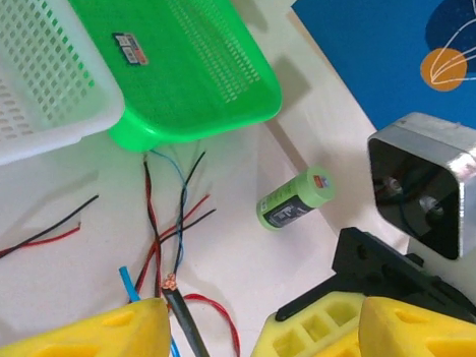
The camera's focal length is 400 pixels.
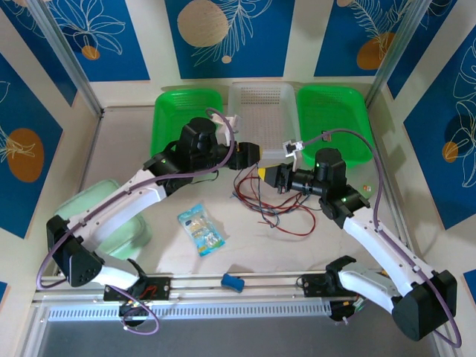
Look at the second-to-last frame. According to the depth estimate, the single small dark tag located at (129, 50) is 0.554 m from the camera.
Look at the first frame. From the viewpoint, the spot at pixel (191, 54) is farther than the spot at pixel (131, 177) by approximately 0.152 m.
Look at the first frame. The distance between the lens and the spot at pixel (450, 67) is 0.540 m.
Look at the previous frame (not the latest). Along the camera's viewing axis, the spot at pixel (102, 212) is 0.431 m out.
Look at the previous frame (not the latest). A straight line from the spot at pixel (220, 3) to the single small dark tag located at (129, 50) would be 0.151 m long.
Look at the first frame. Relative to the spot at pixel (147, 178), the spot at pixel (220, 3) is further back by 0.104 m.
